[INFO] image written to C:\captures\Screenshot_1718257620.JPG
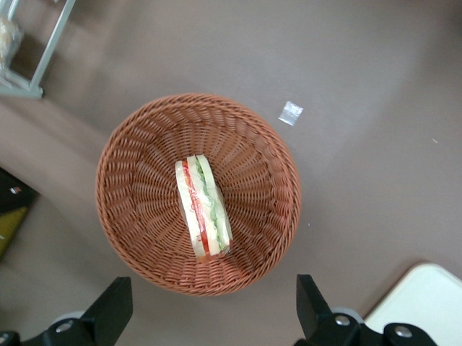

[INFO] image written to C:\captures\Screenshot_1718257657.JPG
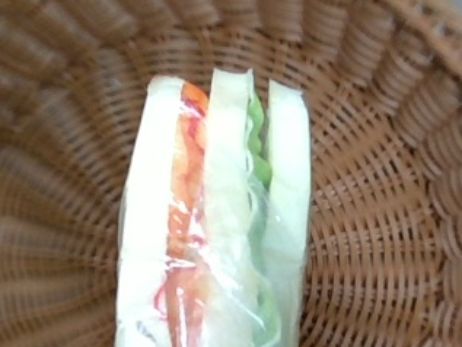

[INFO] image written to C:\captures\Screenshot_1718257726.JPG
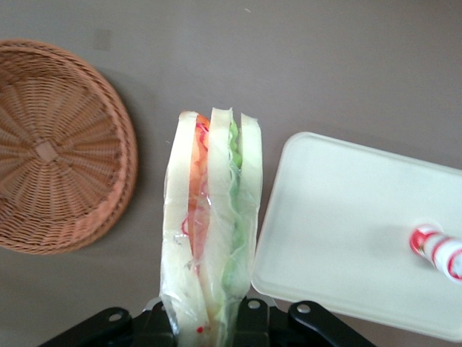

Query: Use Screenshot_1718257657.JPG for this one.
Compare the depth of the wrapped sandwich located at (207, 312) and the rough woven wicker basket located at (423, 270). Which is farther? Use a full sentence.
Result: For the wrapped sandwich located at (207, 312) versus the rough woven wicker basket located at (423, 270), the deeper object is the rough woven wicker basket.
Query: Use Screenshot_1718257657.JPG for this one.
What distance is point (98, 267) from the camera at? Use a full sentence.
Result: The z-distance from the camera to point (98, 267) is 26.8 cm.
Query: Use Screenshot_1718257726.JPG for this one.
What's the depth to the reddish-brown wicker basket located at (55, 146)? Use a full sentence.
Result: The scene depth at the reddish-brown wicker basket located at (55, 146) is 43.0 cm.
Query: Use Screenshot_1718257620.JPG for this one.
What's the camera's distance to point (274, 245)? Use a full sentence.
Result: From where the picture was taken, point (274, 245) is about 40.6 cm away.
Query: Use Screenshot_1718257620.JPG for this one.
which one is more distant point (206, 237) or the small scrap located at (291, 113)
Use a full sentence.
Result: Of the two, point (206, 237) and the small scrap located at (291, 113), the farther is the small scrap located at (291, 113).
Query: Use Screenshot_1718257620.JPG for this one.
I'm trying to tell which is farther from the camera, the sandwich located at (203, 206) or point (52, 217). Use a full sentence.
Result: Looking at the sandwich located at (203, 206) and point (52, 217), the one further back is point (52, 217).
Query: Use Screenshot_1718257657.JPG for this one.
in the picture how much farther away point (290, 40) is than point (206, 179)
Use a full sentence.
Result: The front-to-back separation from point (206, 179) back to point (290, 40) is 10.6 cm.
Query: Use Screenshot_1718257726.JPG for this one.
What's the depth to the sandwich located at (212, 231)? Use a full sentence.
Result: The sandwich located at (212, 231) sits 12.3 cm from the camera.
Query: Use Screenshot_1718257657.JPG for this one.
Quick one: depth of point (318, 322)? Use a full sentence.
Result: The picture puts point (318, 322) at a depth of 25.6 cm.
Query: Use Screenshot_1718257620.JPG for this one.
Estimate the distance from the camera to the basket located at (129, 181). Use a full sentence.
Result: Relative to the camera, the basket located at (129, 181) sits at a depth of 44.0 cm.
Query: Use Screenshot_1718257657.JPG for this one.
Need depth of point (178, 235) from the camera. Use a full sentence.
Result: Measured from the camera, point (178, 235) is 14.1 cm away.
